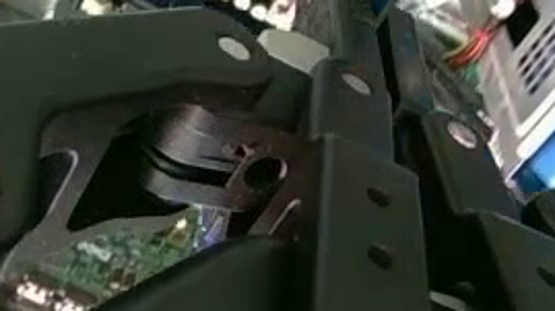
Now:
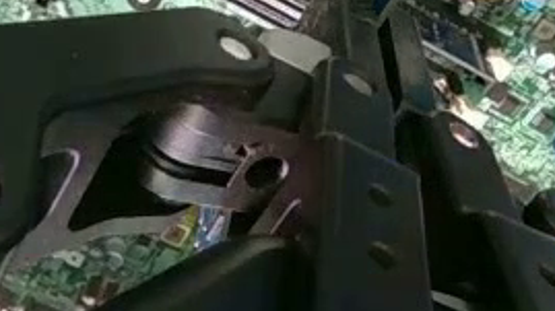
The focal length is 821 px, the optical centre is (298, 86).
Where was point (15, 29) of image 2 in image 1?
on the gripper
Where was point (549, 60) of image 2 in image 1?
hidden
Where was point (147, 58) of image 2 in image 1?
on the gripper
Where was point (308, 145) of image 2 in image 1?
on the gripper
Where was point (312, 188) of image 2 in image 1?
on the gripper
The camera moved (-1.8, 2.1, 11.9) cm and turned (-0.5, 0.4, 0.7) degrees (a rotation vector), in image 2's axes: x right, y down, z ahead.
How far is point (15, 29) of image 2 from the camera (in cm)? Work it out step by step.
Same point in image 1: it moves with the camera, so can't triangulate
Depth by eye ~ 9.5 cm
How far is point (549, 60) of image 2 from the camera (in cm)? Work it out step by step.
Same point in image 1: hidden, so can't triangulate
Depth by eye ~ 26.8 cm
